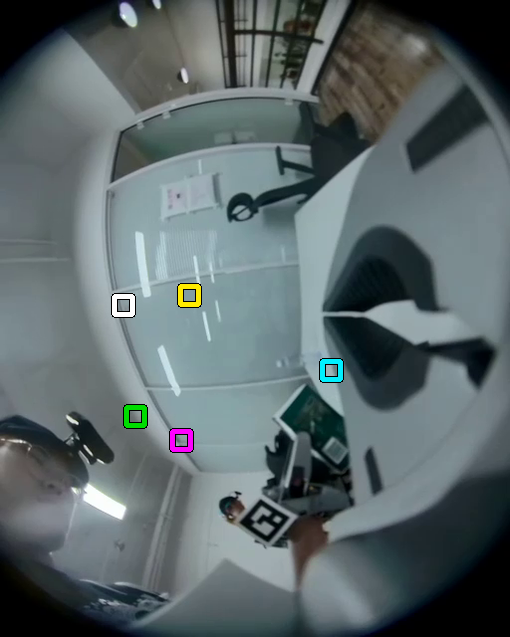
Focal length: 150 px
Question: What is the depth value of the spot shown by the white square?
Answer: 117.3 centimetres

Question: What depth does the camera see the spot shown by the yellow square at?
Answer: 117.6 centimetres

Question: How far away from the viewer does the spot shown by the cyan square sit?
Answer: 62.9 centimetres

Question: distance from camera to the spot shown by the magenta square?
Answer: 170.1 centimetres

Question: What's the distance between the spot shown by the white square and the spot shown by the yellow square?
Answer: 73.3 centimetres

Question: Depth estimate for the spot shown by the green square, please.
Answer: 157.6 centimetres

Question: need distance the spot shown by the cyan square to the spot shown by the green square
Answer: 256.0 centimetres

